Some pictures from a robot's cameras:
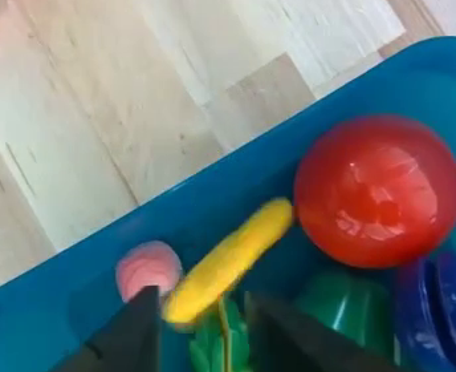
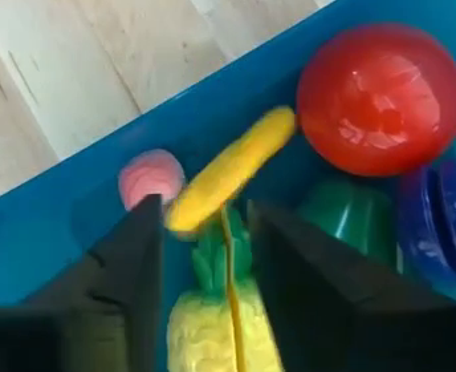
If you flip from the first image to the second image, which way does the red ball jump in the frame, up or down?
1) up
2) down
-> 1) up
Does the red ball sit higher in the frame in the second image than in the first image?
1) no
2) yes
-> 2) yes
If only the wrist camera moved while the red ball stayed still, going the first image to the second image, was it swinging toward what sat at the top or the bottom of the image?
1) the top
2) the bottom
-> 2) the bottom
